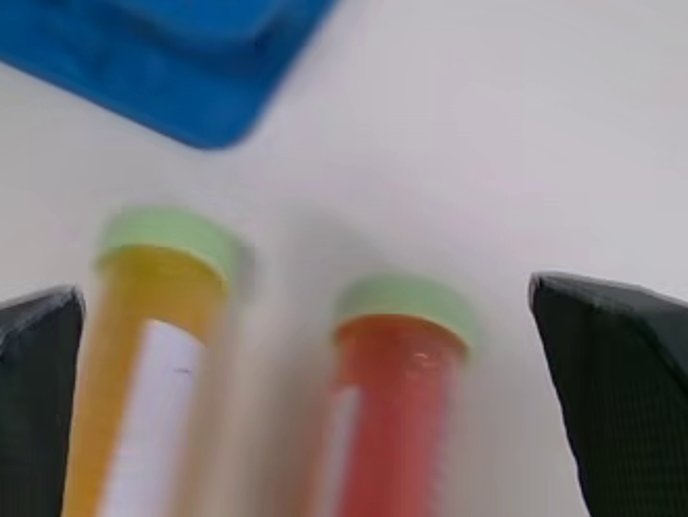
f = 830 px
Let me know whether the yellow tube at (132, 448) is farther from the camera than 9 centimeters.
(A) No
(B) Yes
B
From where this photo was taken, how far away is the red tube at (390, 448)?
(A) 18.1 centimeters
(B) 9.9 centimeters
A
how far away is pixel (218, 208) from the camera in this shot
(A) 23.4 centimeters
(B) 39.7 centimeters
A
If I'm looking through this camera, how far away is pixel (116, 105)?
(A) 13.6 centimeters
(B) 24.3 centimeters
B
